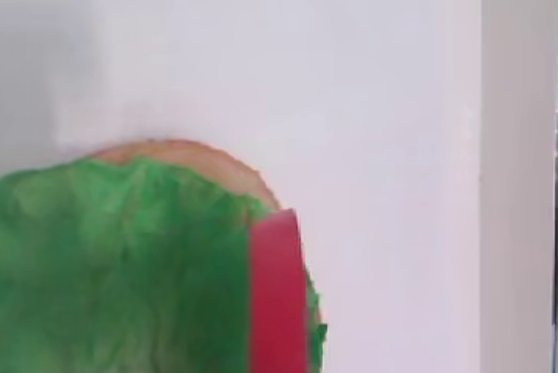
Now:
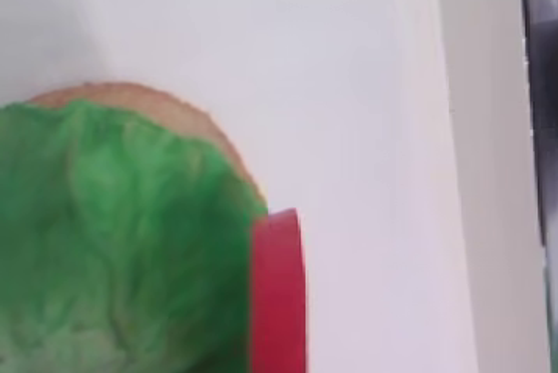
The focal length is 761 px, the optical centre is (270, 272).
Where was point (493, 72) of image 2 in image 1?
[521, 160]
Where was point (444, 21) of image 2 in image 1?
[480, 108]
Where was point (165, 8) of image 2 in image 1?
[230, 78]
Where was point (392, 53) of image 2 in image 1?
[429, 134]
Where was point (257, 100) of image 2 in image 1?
[303, 168]
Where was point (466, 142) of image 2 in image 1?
[490, 222]
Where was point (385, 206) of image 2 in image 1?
[410, 276]
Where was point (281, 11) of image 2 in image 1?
[333, 88]
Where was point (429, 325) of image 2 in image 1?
out of view
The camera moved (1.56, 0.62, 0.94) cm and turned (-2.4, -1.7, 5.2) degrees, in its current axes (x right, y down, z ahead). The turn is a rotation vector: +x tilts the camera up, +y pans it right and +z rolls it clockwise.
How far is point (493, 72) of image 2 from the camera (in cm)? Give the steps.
In image 1: (521, 160)
Lens distortion: small
Corrected for the turn = (521, 160) rotated by (2.4, 1.7, -5.2) degrees = (535, 102)
Disparity in x = 535 − 493 = 42 px
Pixels from centre = 535 − 270 = 265 px
Depth = (focal length × move right − pixels from centre × move ahead) ÷ disparity = (761 × 1.56 − 265 × 0.94) ÷ 42 = (1187.16 − 249.1) ÷ 42 = 938.06 ÷ 42 = 22.3 cm
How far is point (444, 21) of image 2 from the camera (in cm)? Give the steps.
In image 1: (480, 108)
Lens distortion: small
Corrected for the turn = (480, 108) rotated by (2.4, 1.7, -5.2) degrees = (489, 53)
Disparity in x = 489 − 444 = 45 px
Pixels from centre = 489 − 270 = 219 px
Depth = (focal length × move right − pixels from centre × move ahead) ÷ disparity = (761 × 1.56 − 219 × 0.94) ÷ 45 = (1187.16 − 205.86) ÷ 45 = 981.3 ÷ 45 = 21.8 cm
